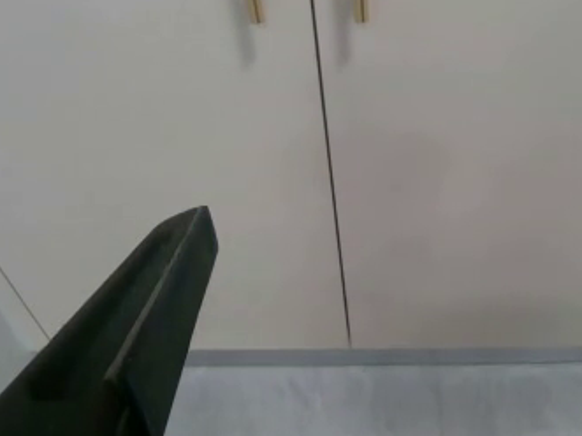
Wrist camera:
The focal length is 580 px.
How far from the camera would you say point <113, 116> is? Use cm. 54.2
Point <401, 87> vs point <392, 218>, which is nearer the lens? point <401, 87>
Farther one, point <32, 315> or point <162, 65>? point <32, 315>
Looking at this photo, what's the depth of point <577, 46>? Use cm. 44.5
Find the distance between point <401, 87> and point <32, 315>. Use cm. 52.8
